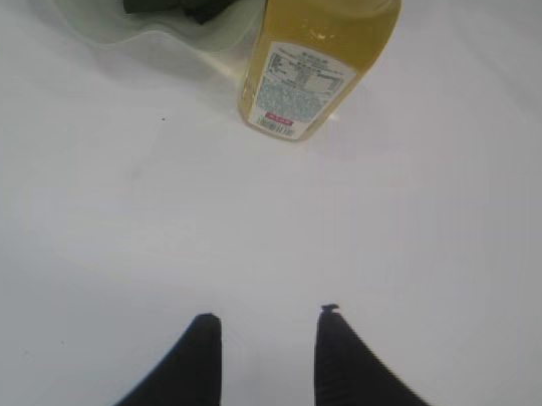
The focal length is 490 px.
The forward distance from the fingertips along the tool axis to the yellow bottle is 13.9 cm.
To line the gripper up with the yellow bottle, it needs to move 2.2 cm to the right.
In the camera picture, the vertical way to aim at the yellow bottle is up.
